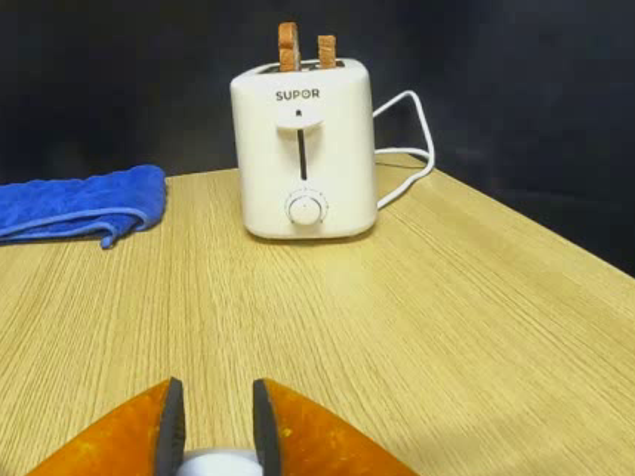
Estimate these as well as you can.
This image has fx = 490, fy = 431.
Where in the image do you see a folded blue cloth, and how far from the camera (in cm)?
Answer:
[28, 210], 49.0 centimeters
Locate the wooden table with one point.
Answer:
[518, 343]
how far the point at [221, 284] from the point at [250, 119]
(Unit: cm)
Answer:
17.6
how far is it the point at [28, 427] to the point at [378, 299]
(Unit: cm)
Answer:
26.5
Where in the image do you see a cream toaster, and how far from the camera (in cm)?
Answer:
[302, 151], 43.1 centimeters
